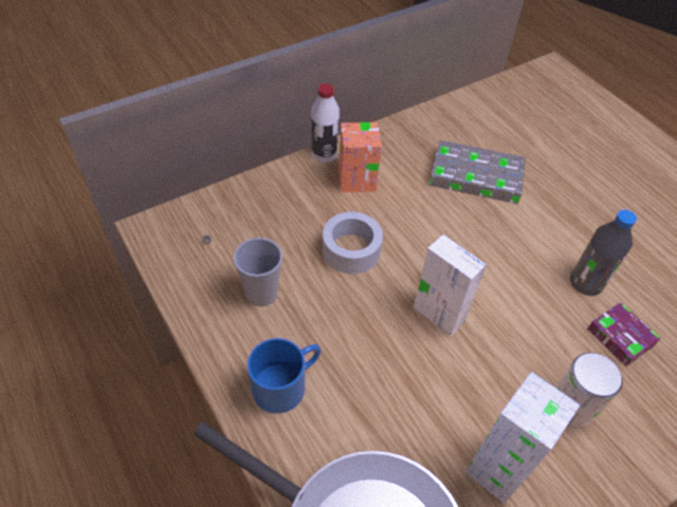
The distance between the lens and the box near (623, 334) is 1.03 metres.
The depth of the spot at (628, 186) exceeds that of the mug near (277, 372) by 0.29 metres.
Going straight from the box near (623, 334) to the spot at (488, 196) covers 0.37 metres.
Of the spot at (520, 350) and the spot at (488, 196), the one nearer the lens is the spot at (520, 350).
